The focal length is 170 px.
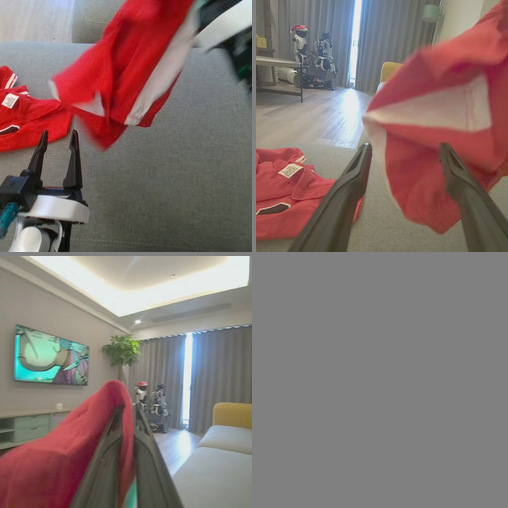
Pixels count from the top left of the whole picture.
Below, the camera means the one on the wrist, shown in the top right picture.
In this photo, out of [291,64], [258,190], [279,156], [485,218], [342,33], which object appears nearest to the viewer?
[485,218]

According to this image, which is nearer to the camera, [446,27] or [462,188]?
[462,188]

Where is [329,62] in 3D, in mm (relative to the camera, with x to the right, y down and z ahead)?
(-941, -1153, 3305)

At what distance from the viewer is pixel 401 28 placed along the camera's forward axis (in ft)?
11.40

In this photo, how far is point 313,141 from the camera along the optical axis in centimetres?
134.2

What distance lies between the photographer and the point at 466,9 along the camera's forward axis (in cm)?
200.2

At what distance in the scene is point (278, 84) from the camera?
10.204 feet

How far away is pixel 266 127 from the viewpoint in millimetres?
1453

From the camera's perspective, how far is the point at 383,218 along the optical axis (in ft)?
0.92

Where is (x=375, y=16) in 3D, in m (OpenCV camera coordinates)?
(-0.118, -2.141, 3.428)

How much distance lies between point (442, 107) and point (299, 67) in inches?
92.49

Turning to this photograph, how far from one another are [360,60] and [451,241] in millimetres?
3802

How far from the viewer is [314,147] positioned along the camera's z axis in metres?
0.51

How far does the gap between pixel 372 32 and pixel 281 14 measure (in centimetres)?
169.8

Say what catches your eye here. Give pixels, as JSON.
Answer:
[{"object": "garment", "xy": [494, 116]}]

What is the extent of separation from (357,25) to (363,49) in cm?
45.8

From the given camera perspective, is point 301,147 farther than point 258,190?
Yes

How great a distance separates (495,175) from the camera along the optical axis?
0.361ft
